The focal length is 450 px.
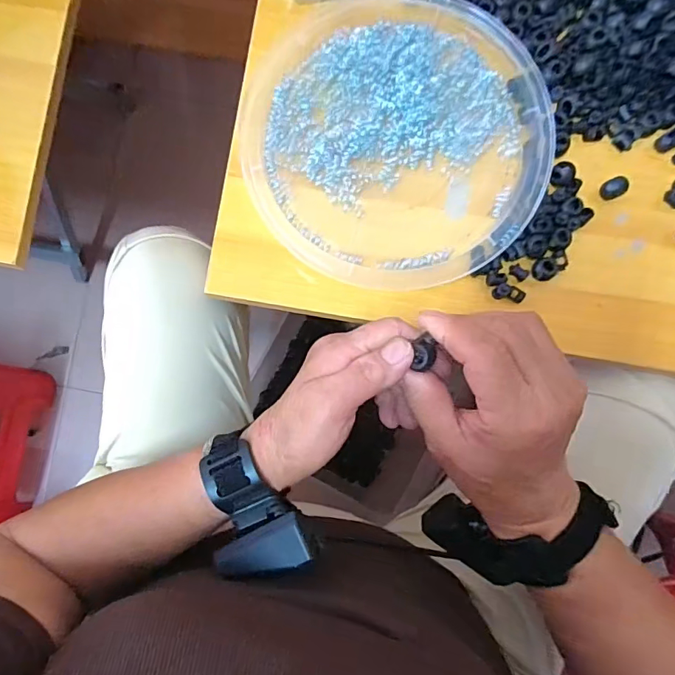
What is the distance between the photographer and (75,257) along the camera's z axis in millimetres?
791

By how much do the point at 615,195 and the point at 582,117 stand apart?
0.223ft

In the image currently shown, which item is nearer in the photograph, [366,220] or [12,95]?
[366,220]

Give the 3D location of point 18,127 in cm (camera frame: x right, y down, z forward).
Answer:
(-33.2, -21.3, 45.9)

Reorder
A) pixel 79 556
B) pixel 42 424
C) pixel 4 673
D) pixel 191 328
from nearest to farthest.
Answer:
pixel 4 673 → pixel 79 556 → pixel 191 328 → pixel 42 424

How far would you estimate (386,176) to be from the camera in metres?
0.39

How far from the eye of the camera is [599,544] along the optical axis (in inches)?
10.98

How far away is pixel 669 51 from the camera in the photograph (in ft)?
1.39

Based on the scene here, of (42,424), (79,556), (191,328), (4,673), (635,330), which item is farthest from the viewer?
(42,424)

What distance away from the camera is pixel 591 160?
1.397 ft

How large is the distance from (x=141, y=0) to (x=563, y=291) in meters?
0.89

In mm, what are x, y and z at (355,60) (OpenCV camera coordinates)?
(8, -212, 402)

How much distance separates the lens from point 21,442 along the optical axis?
0.70 m

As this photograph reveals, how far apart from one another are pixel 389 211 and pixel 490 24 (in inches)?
6.44

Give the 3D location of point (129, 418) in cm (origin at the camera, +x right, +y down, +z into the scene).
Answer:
(-17.9, 7.0, 35.7)

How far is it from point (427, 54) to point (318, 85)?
8.9cm

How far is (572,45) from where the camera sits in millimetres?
426

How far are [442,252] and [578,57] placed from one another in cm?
18.2

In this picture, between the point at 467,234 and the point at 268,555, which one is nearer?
the point at 268,555

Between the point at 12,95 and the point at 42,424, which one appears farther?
the point at 42,424

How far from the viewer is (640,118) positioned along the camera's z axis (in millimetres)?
428

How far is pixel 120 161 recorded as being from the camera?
90.2 cm

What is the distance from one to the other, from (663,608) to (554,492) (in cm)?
10.1
